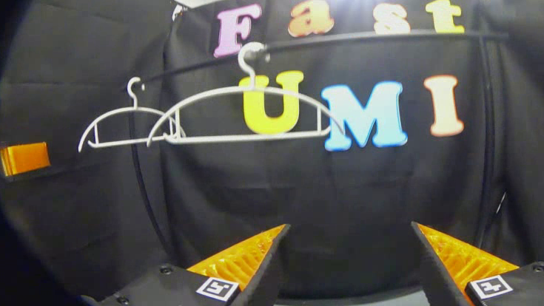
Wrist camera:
The surface at 372,64 appears at a camera distance of 34.8 inches.
Checking the surface at 333,287 against the surface at 393,72, the one with less depth is the surface at 393,72.
The camera sees the surface at 228,19 at a depth of 42.4 inches.
